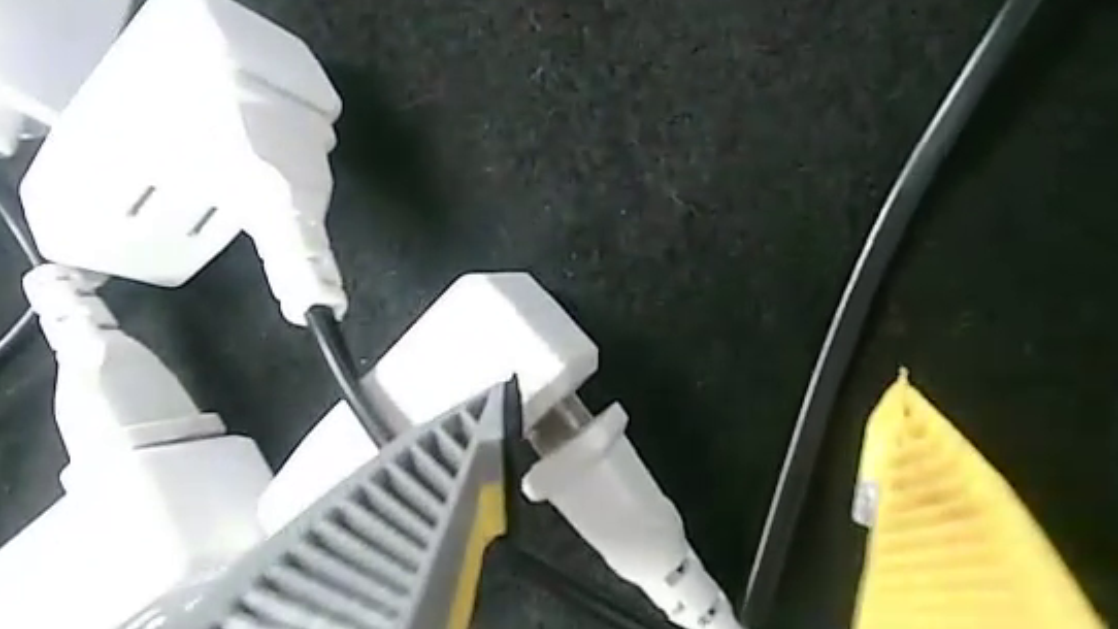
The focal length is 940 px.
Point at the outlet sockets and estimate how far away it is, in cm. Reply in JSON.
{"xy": [170, 149], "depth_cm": 14.7}
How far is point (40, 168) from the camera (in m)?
0.149
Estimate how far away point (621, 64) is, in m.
0.157
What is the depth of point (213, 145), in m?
0.142
